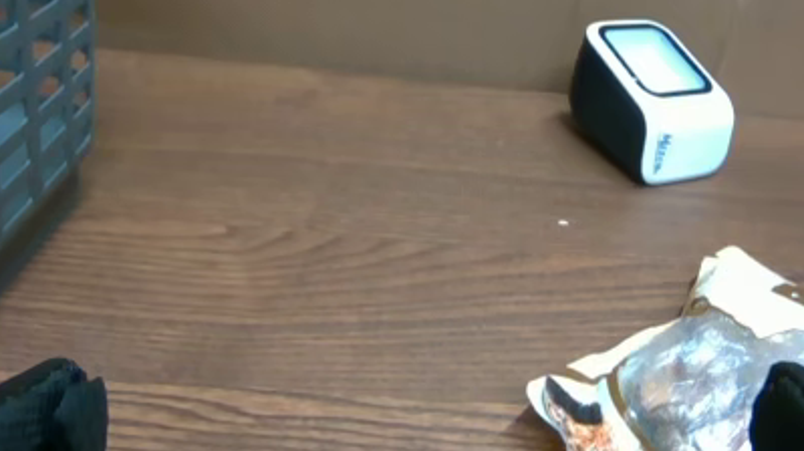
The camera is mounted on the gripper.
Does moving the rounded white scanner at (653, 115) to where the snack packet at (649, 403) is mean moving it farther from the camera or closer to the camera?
closer

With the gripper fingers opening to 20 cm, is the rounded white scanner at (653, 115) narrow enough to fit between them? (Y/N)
Y

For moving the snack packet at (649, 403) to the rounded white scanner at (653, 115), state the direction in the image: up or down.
up

